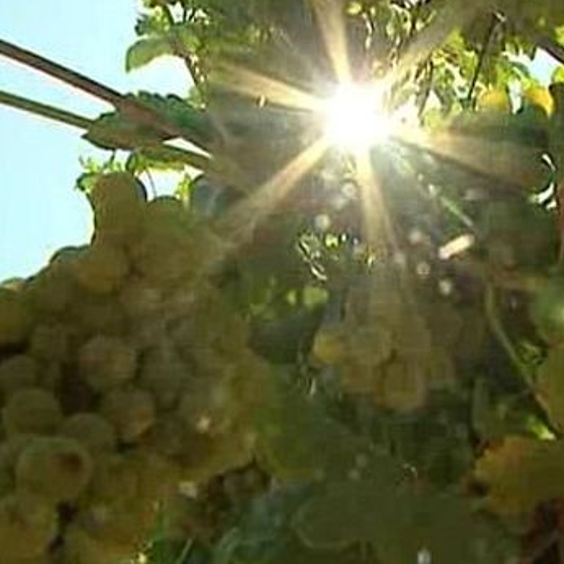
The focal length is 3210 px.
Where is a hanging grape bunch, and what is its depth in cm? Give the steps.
Pixel: (388, 343)
Edge pixels: (351, 290), (427, 396)
Apparent size = √((427 − 351)² + (396 − 290)²) = 130 px
Real size ≈ 7.0 cm
Depth = focal length × real size ÷ apparent size = 3210 × 7.0 ÷ 130 = 172.8 cm
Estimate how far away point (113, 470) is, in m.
1.52
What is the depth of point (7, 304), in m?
1.55
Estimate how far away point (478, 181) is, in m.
1.85
